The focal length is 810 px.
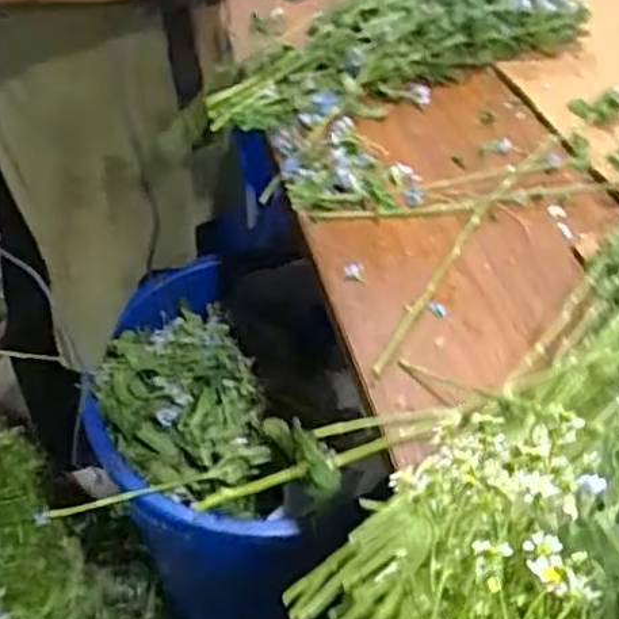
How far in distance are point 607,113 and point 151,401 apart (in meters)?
0.693

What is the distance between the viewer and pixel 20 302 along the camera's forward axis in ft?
3.891

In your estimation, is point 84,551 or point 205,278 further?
point 84,551

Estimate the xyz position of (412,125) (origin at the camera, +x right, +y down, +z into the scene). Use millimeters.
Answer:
(130, -232, 1010)

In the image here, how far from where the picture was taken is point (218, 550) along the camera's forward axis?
133.2 centimetres

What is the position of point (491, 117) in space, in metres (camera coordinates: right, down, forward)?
(0.234, -0.248, 1.027)

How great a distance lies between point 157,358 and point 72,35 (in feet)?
1.425

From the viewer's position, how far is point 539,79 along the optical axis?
3.565ft

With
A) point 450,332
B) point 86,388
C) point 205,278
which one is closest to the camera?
point 450,332

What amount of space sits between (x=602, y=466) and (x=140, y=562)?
112.3 centimetres

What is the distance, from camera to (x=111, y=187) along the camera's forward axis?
0.942m

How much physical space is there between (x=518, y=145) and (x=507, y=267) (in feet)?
0.649

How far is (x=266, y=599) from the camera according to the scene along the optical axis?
1.288 meters

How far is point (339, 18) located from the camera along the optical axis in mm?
1053

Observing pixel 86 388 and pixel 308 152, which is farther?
pixel 86 388

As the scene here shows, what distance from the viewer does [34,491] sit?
1.426 meters

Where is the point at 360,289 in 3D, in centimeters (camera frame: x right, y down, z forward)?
(5.2, -2.1, 81.6)

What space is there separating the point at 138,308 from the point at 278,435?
20.39 inches

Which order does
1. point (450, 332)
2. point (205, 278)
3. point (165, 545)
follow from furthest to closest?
1. point (165, 545)
2. point (205, 278)
3. point (450, 332)

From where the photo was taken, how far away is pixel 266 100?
3.261 ft

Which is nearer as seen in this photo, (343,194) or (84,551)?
(343,194)

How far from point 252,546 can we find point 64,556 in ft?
1.020

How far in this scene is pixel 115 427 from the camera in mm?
1007
